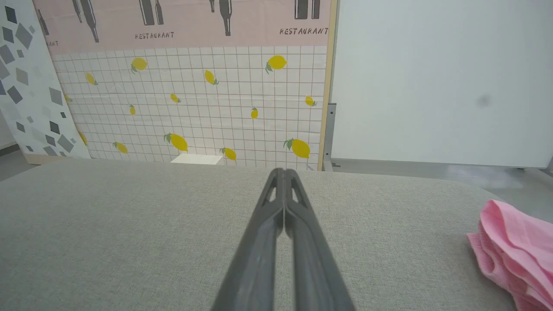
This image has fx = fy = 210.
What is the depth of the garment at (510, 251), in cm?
21.7
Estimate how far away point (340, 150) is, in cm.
109.8
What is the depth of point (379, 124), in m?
1.01
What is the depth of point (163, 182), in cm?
40.6
